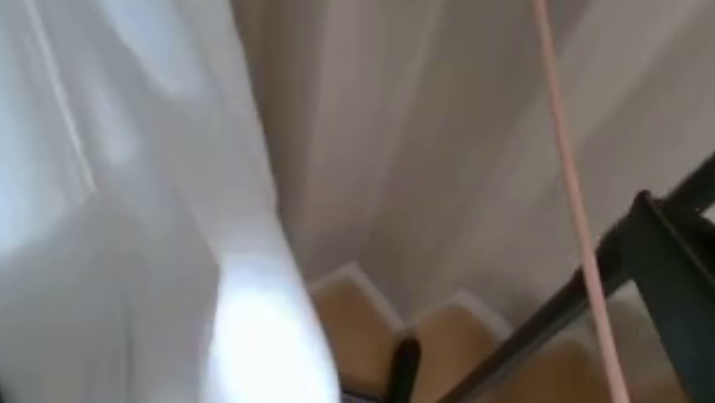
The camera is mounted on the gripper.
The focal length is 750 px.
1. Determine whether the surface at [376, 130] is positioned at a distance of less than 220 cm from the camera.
Yep
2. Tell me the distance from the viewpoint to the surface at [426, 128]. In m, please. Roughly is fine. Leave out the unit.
0.90
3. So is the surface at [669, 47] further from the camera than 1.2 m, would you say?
Nope
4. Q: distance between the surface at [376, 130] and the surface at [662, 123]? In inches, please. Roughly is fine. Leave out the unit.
12
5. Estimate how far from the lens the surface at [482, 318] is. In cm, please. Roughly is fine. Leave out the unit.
133
